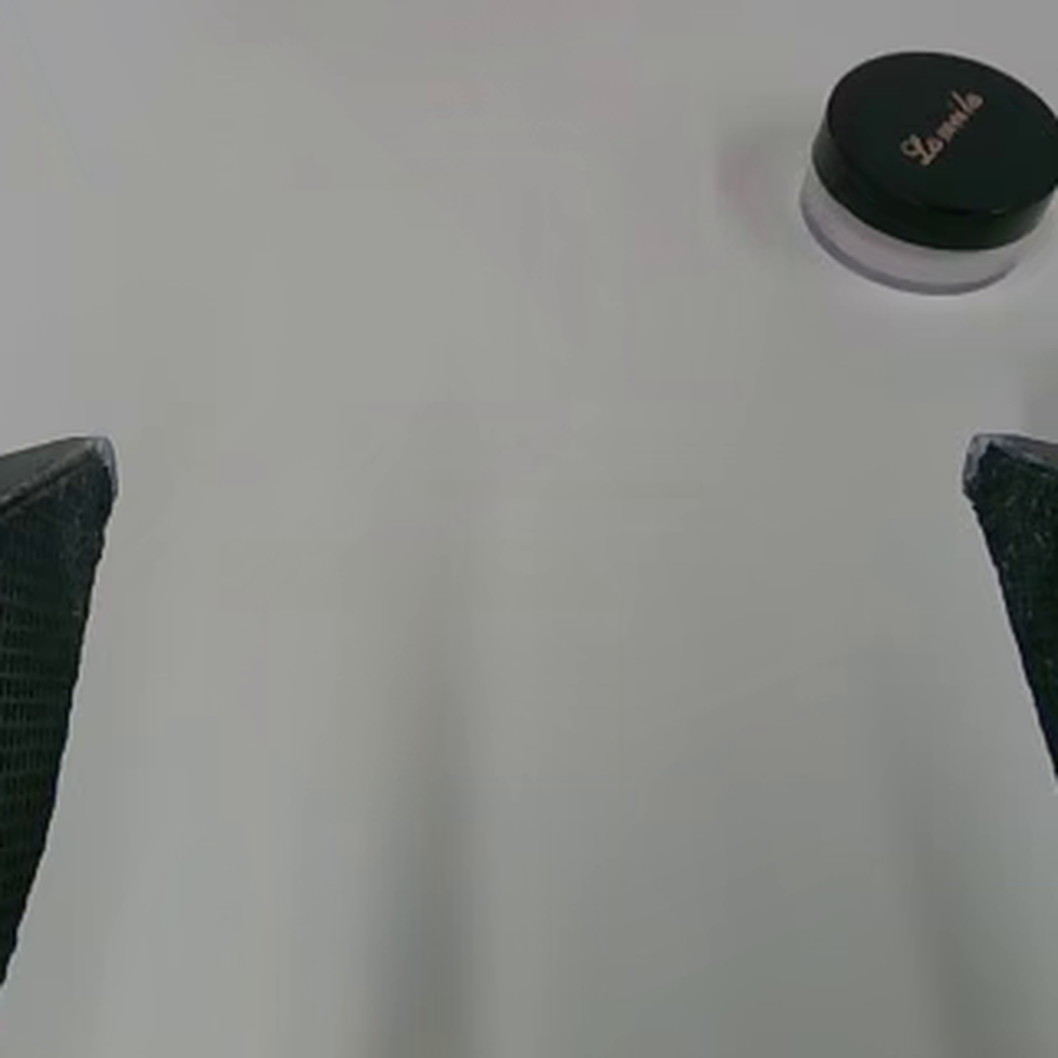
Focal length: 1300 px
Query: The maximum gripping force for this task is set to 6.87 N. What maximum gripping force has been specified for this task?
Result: 6.87 N
Query: Let's figure out how wide the compacts seen at (944, 169) is. Measure in m. Digits only.
Result: 0.050
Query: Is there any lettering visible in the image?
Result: Yes, there is.
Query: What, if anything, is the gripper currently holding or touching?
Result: The gripper is not holding anything, as its jaws are open with nothing between them.
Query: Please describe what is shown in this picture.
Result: The picture shows two dark gripper fingers above a plain, pale surface, with a round, black-lidded container at the upper right.
